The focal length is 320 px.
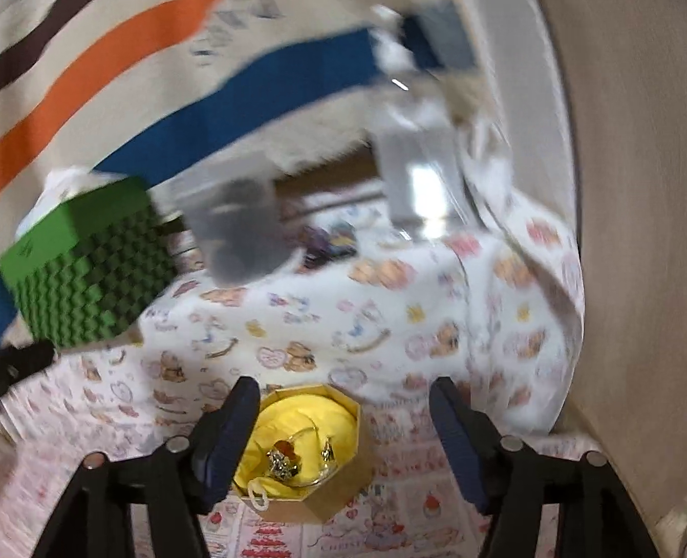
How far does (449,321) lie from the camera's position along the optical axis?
253mm

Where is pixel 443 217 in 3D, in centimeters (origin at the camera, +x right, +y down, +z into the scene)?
(8.9, -5.6, 26.8)

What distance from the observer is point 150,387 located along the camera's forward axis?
10.82 inches

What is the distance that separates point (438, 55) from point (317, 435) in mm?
333

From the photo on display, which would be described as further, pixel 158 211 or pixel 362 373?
pixel 158 211

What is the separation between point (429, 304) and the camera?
242mm

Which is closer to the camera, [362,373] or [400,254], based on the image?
[400,254]

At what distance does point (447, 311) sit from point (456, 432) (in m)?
0.18

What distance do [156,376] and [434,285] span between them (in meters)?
0.28

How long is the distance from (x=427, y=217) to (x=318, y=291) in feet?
0.40

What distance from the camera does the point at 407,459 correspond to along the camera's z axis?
0.719 ft

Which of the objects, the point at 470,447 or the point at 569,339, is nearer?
the point at 470,447

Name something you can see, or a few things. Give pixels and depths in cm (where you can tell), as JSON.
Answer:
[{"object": "octagonal cardboard box", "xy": [337, 491], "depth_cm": 17.9}, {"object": "grey wall", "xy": [654, 210]}]

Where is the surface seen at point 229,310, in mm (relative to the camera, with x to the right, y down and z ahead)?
(-93, 25, 243)

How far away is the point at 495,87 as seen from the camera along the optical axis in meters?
0.21

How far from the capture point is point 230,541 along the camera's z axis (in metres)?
0.17

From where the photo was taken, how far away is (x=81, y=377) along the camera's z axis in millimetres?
273

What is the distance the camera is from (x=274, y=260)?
266mm
